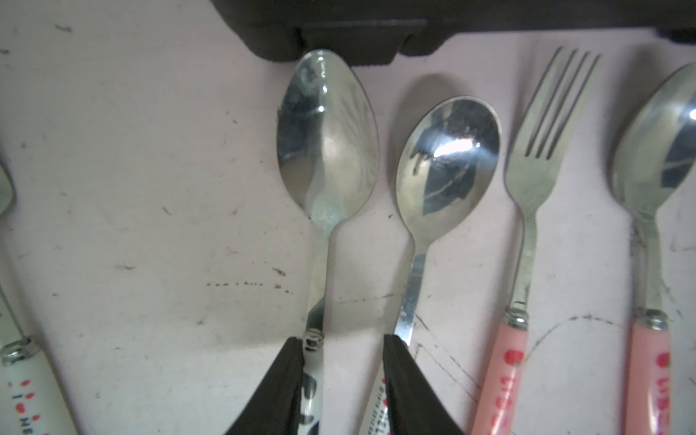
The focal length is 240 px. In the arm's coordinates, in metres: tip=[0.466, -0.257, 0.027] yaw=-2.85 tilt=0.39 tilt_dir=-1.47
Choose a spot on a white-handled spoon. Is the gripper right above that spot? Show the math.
White-handled spoon: pixel (448, 157)
Where the gripper would land: (342, 336)
Error right in the image ≈ 0.037 m
Error up in the image ≈ 0.069 m
Image right, in the arm's axes = (cos(yaw), sin(yaw)) = (cos(-2.85), sin(-2.85)) = (-0.958, -0.287)
Image up, in the arm's axes = (-sin(yaw), cos(yaw)) = (0.287, -0.958)
Move = error right × image right + error up × image up = 0.037 × (-0.958, -0.287) + 0.069 × (0.287, -0.958) = (-0.016, -0.077) m
New position = tip + move = (0.466, -0.257) + (-0.016, -0.077) = (0.450, -0.334) m
Length of the move = √((-0.016)² + (-0.077)²) = 0.079 m
Lined up (within 0.02 m)? 0.079 ≥ 0.02, so no
